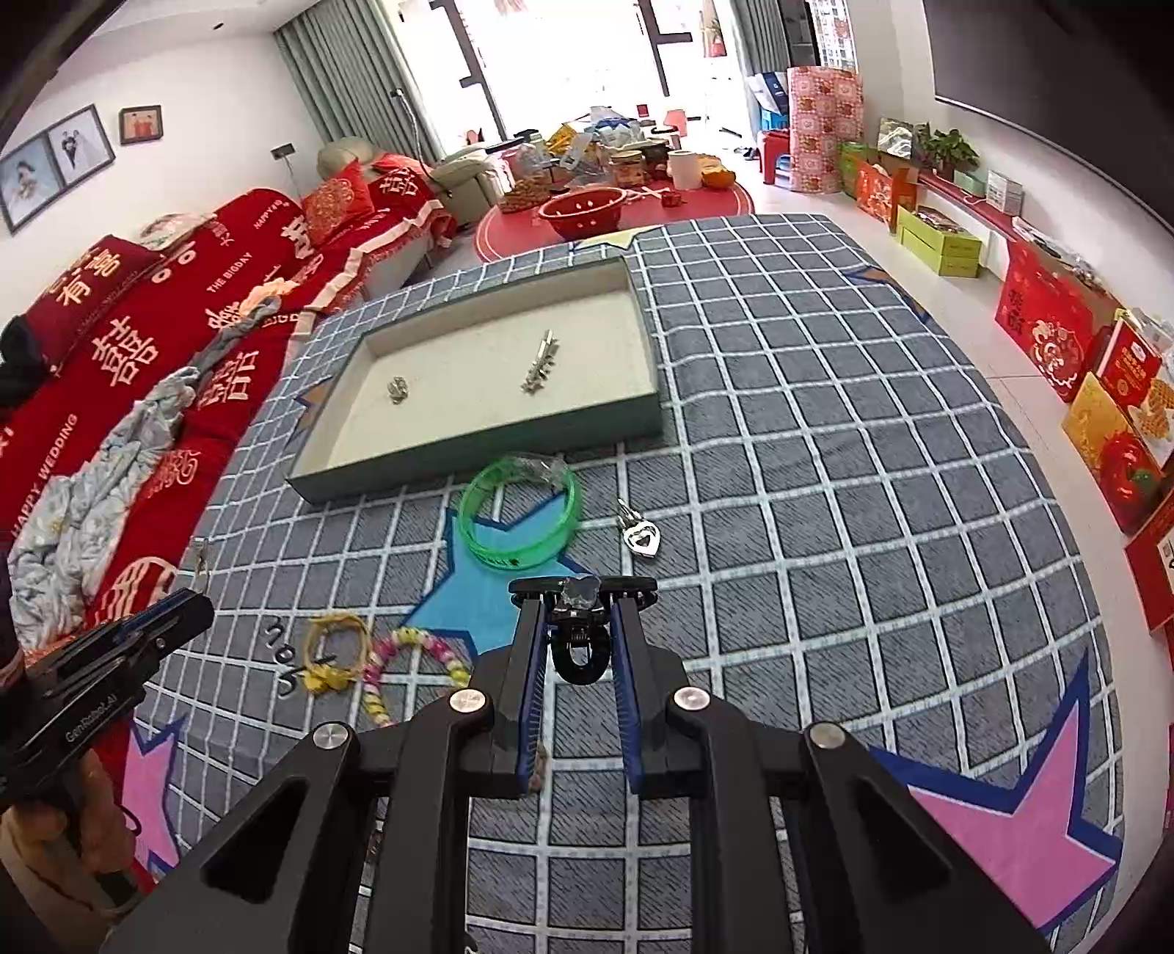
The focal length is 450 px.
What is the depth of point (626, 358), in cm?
33.3
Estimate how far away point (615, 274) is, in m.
0.388
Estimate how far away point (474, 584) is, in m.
0.250
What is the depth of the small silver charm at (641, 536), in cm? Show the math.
Actual span ≈ 2.8 cm
Edge pixels: (618, 518), (657, 549)
Apparent span = √((657 − 618)² + (549 − 518)²) = 50 px
Distance from the camera = focal length × actual span / apparent span = 450 × 2.8 / 50 = 25.2 cm
